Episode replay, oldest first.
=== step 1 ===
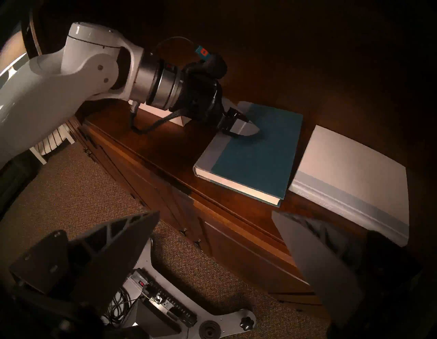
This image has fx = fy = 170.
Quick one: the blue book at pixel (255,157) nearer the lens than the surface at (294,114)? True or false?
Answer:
True.
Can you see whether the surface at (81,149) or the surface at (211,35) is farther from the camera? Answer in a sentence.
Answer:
It's the surface at (81,149).
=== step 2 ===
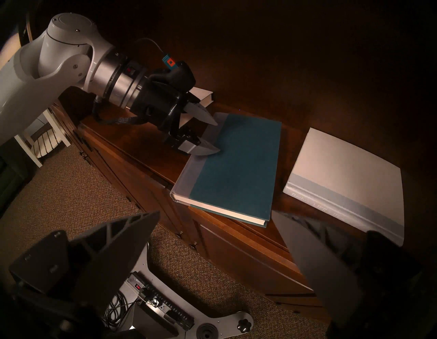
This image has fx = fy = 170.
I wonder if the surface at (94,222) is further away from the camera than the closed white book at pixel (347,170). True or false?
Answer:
True.
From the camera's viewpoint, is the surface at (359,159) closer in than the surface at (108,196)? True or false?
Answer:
True.
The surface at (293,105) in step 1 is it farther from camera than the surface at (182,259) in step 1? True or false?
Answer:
False.
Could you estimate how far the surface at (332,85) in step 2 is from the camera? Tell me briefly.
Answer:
Looks like 0.291 metres.
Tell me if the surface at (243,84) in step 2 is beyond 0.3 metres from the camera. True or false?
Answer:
True.
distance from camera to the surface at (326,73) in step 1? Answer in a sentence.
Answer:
It's about 0.285 metres away.
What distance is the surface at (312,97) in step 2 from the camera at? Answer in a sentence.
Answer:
It's about 0.331 metres away.
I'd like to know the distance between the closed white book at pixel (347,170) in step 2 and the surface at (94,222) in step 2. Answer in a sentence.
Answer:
It comes to 1.400 metres.
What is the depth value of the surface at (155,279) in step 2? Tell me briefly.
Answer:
About 0.772 metres from the camera.
